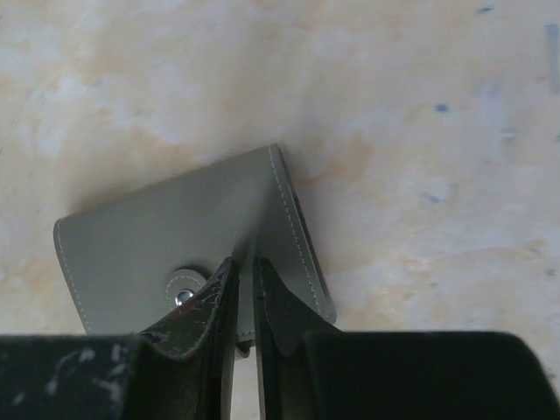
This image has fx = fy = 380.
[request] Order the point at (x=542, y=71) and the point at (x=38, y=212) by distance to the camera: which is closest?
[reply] the point at (x=542, y=71)
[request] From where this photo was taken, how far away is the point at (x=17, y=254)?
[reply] approximately 18.0 centimeters
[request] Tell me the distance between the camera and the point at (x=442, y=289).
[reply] approximately 15.8 centimeters
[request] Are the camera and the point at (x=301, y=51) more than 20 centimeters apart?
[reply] no
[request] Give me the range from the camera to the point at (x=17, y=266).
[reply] approximately 18.1 centimeters
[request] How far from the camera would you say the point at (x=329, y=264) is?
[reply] approximately 16.2 centimeters
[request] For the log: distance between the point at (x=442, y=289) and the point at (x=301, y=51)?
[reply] approximately 11.1 centimeters
